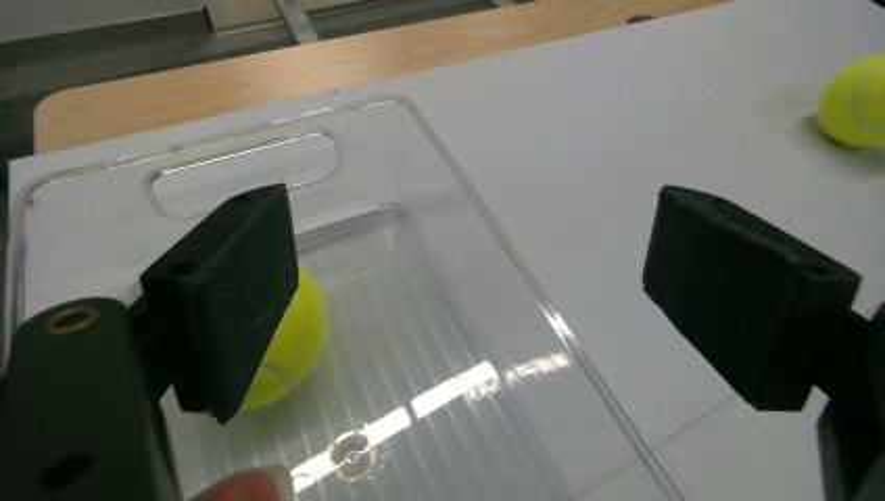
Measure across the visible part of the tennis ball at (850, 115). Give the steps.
True span ≈ 5.6 cm
Edge pixels: (850, 65), (850, 145)
Span in the image = 145 − 65 = 80 px
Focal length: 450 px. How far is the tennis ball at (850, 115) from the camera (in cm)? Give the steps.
Distance = focal length × true span / span in the image = 450 × 5.6 / 80 = 31.5 cm
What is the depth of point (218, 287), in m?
0.071
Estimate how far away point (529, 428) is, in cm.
19.5
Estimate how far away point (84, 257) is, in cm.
22.0
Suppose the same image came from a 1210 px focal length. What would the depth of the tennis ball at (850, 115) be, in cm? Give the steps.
Distance = focal length × true span / span in the image = 1210 × 5.6 / 80 = 84.7 cm
